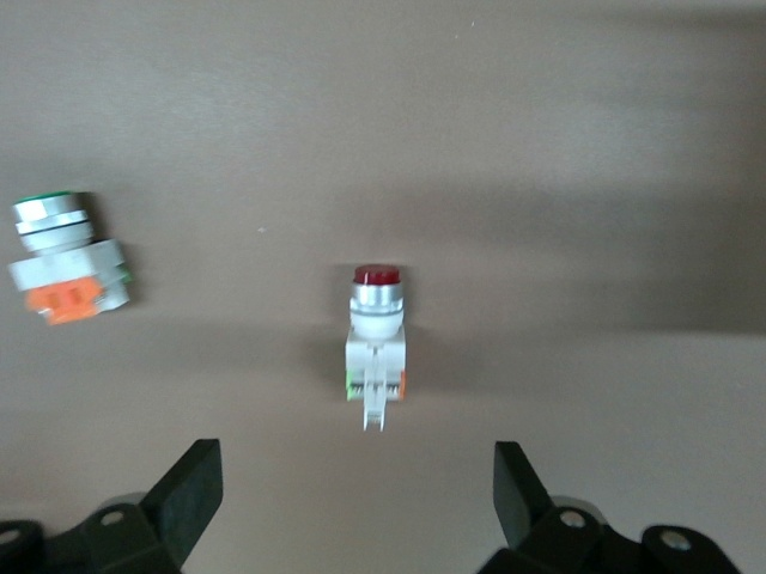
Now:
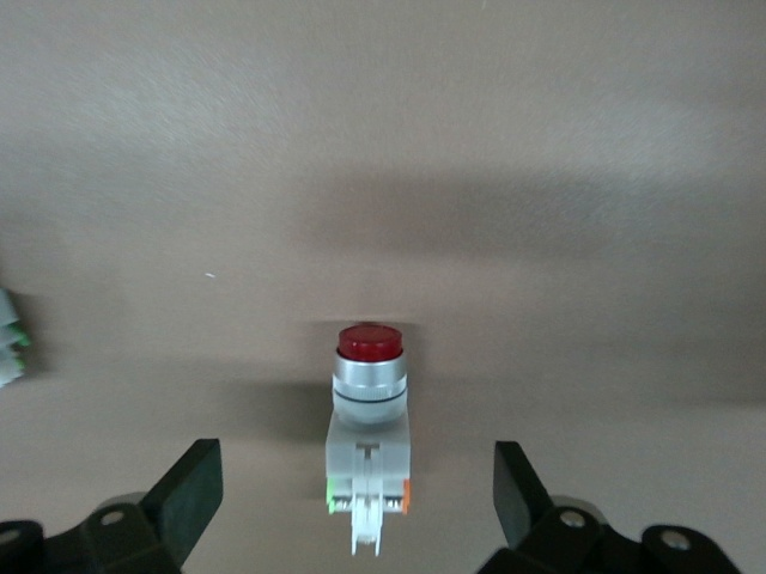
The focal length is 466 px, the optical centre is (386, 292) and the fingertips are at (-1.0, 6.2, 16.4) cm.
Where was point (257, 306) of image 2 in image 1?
[295, 253]
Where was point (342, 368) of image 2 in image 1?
[357, 292]
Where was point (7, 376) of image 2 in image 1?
[116, 303]
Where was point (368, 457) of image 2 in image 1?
[375, 354]
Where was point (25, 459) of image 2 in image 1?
[121, 369]
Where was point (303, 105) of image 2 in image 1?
[329, 107]
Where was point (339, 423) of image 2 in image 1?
[355, 332]
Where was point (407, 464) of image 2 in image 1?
[403, 359]
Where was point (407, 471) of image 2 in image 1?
[403, 364]
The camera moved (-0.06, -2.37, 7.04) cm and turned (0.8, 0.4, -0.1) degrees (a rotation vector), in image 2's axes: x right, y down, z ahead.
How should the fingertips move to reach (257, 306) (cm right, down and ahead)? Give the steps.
Same point in image 1: (295, 253)
Lens distortion: small
With the camera's turn undone = (295, 253) rotated by (-0.8, -0.4, 0.1) degrees = (292, 259)
Parallax in y = 259 - 306 = -47 px
Pixels from centre = 259 - 292 = -33 px
Depth = (focal length × move down - pixels from centre × move ahead) / parallax = (466 × (-2.37) - (-33) × 7.04) / (-47) = (-1104.42 - (-232.32)) / (-47) = -872.1 / (-47) = 18.6 cm
Right of the camera = (x - centre x) × depth / focal length = (257 - 386) × 18.6 / 466 = -5.1 cm
Down from the camera = (y - centre y) × depth / focal length = (306 - 292) × 18.6 / 466 = 0.6 cm
Offset = (right, down, depth) - fingertips = (-5.1, 0.6, 18.6) - (-1.0, 6.2, 16.4) = (-4.1, -5.6, 2.2) cm
If I closed now, would that point be between the fingertips? no
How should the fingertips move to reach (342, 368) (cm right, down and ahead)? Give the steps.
Same point in image 1: (357, 292)
Lens distortion: small
With the camera's turn undone = (357, 292) rotated by (-0.8, -0.4, 0.1) degrees = (354, 298)
Parallax in y = 298 - 368 = -70 px
Pixels from centre = 298 - 292 = 6 px
Depth = (focal length × move down - pixels from centre × move ahead) / parallax = (466 × (-2.37) - 6 × 7.04) / (-70) = (-1104.42 - 42.24) / (-70) = -1146.66 / (-70) = 16.4 cm
Right of the camera = (x - centre x) × depth / focal length = (342 - 386) × 16.4 / 466 = -1.5 cm
Down from the camera = (y - centre y) × depth / focal length = (368 - 292) × 16.4 / 466 = 2.7 cm
Offset = (right, down, depth) - fingertips = (-1.5, 2.7, 16.4) - (-1.0, 6.2, 16.4) = (-0.5, -3.5, 0.0) cm
If I closed now, would that point be between the fingertips? no
